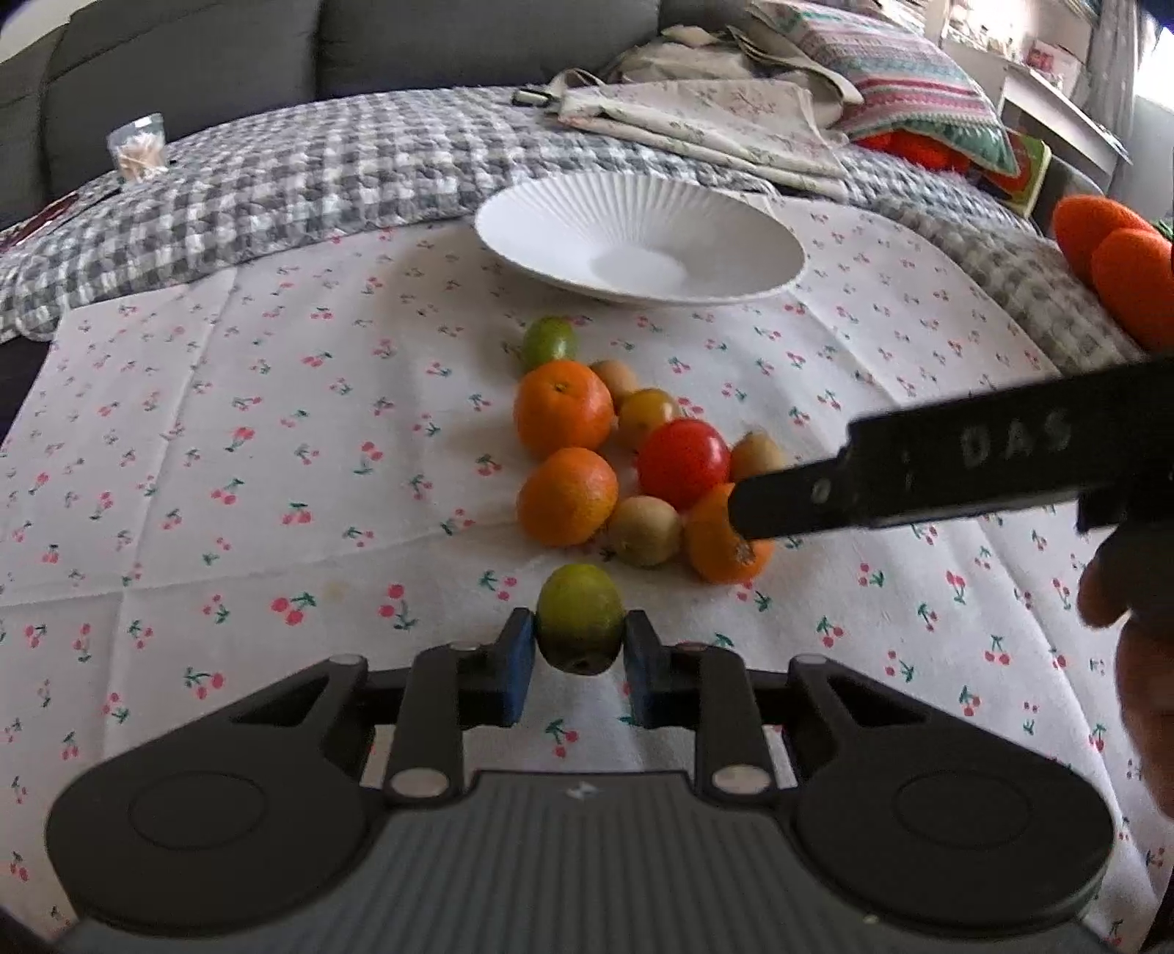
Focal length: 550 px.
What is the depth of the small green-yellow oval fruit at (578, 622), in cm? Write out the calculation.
Actual size ≈ 3.1 cm
Edges: (573, 674), (585, 564)
Size in pixels = √((585 - 573)² + (674 - 564)²) = 111 px
Distance = focal length · actual size / size in pixels = 550 · 3.1 / 111 = 15.4 cm
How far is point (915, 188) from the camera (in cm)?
50.9
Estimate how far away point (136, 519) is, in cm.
19.9
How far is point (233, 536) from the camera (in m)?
0.201
